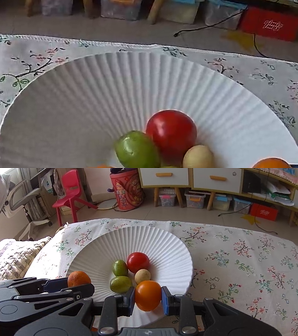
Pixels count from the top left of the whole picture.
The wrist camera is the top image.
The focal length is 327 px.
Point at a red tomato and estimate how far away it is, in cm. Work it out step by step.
Pixel: (171, 131)
Opposite edges: (154, 114), (188, 149)
Size in pixels = √((188 − 154)² + (149 − 114)²) = 49 px
Real size ≈ 3.5 cm
Depth = focal length × real size ÷ size in pixels = 327 × 3.5 ÷ 49 = 23.4 cm
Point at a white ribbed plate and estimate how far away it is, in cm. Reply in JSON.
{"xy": [111, 87], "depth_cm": 26.4}
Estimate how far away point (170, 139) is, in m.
0.225
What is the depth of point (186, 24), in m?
1.180
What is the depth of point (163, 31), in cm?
111.9
